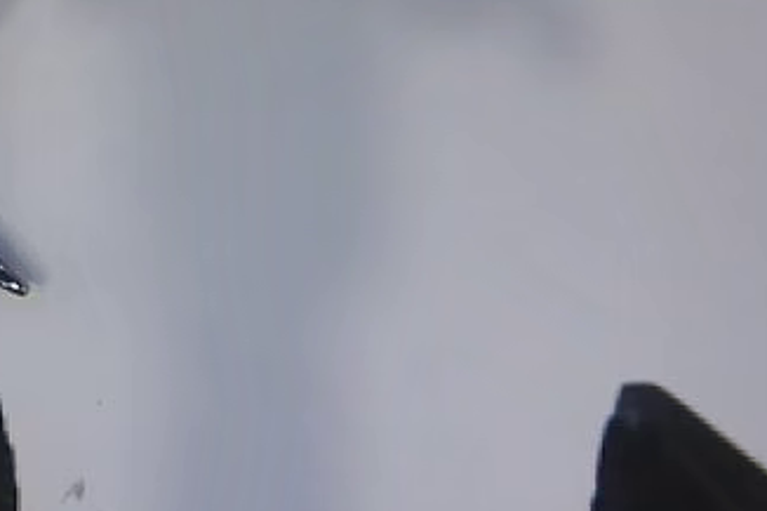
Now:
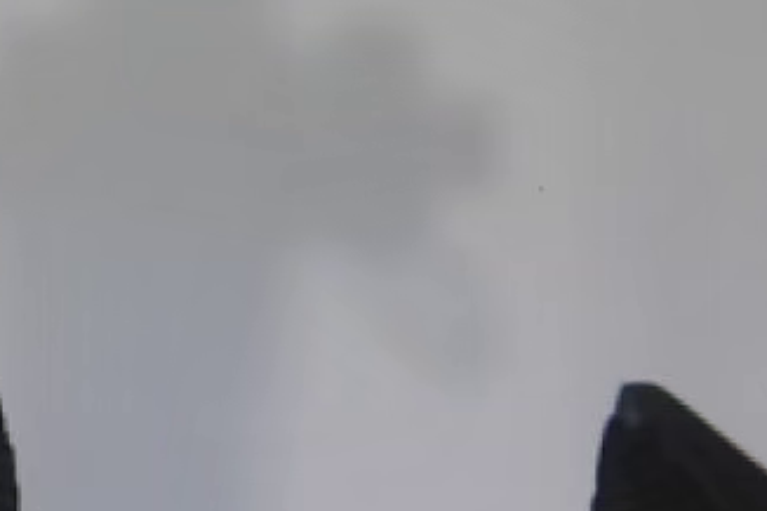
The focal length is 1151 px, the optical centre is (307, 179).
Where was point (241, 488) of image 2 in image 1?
out of view
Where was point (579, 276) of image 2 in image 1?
out of view
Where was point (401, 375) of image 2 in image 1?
out of view
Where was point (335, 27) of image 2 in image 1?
out of view
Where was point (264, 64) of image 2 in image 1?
out of view
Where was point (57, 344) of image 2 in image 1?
out of view
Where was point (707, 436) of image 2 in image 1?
on the gripper
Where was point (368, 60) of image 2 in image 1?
out of view
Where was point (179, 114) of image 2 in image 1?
out of view
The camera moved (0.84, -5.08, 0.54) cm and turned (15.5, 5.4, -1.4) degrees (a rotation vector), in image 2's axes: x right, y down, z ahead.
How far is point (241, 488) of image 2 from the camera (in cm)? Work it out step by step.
Same point in image 1: out of view, so can't triangulate
Depth by eye ~ 32.0 cm
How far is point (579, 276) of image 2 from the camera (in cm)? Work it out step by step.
Same point in image 1: out of view, so can't triangulate
Depth by eye ~ 32.8 cm
